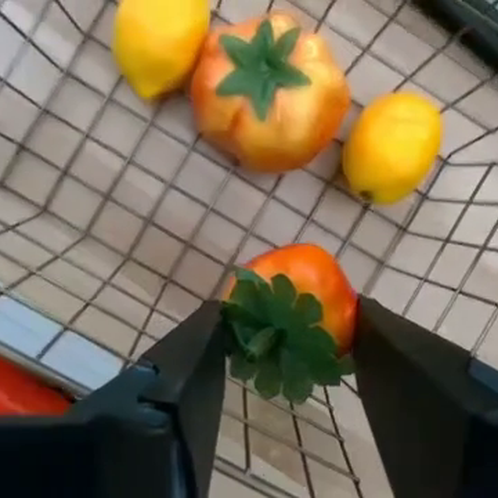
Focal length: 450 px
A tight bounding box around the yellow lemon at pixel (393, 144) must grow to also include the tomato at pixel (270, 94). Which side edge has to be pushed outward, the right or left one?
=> left
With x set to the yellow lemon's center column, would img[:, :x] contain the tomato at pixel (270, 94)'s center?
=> yes
